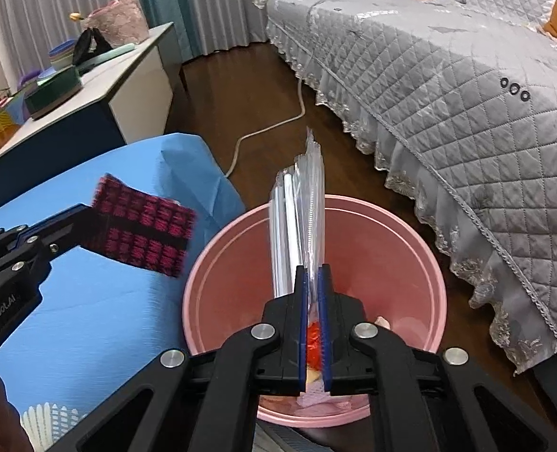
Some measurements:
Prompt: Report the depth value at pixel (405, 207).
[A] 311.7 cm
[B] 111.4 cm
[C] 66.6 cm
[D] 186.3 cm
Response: C

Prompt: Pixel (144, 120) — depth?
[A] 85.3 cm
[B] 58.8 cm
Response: B

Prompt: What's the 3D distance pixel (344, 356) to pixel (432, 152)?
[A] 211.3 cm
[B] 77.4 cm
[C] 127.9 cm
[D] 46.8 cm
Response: D

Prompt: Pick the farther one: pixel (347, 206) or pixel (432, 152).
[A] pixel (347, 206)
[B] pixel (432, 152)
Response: B

